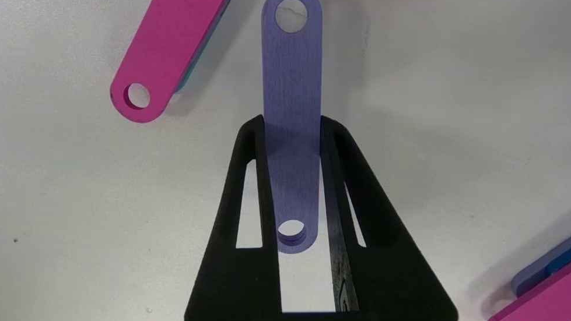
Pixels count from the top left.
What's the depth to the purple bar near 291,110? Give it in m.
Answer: 0.119 m
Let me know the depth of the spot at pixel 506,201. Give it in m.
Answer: 0.152 m
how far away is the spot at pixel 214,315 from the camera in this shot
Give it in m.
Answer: 0.067 m
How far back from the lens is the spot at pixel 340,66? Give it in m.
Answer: 0.134 m
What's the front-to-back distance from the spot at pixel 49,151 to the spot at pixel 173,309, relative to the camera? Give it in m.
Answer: 0.028 m
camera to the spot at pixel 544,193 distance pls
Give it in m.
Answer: 0.150 m
